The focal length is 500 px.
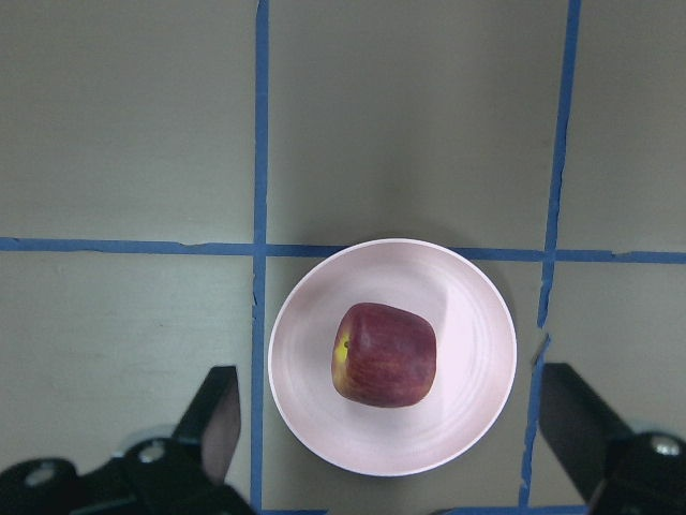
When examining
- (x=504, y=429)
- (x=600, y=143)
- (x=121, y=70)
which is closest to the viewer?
(x=121, y=70)

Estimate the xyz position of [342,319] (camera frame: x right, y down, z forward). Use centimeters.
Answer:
(-0.7, 5.0, 39.5)

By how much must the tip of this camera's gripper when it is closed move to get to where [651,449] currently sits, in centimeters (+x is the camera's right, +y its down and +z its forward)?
(4.8, 0.0, -6.0)

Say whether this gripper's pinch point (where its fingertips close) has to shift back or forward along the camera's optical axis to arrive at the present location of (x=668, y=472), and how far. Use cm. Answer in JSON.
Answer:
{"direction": "back", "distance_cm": 6.8}

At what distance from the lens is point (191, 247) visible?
1.322 ft

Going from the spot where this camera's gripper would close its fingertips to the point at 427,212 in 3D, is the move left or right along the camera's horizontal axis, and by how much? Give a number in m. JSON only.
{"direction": "right", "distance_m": 0.050}

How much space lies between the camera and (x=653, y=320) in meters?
0.436

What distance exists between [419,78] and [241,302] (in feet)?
0.750

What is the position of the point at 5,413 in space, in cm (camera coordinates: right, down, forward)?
(-28.8, 13.1, 41.5)

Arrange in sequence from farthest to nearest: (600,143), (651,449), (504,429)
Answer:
1. (504,429)
2. (600,143)
3. (651,449)

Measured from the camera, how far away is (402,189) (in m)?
0.406

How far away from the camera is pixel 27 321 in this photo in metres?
0.404

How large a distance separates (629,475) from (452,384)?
1.143ft

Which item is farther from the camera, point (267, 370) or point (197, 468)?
point (267, 370)

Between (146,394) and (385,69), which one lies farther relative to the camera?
(146,394)

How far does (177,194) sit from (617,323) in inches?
15.19

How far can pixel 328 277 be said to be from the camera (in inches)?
15.64

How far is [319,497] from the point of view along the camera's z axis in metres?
0.443

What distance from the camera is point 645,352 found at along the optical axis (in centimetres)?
44.0

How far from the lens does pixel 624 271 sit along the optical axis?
428 mm

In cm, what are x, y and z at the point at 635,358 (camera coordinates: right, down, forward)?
(25.0, 9.1, 44.0)

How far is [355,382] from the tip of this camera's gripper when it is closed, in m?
0.191

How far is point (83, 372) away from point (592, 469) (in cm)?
41.1

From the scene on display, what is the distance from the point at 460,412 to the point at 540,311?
0.110 m

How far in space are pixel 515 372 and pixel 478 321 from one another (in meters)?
0.063

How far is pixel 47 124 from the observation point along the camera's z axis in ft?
1.253
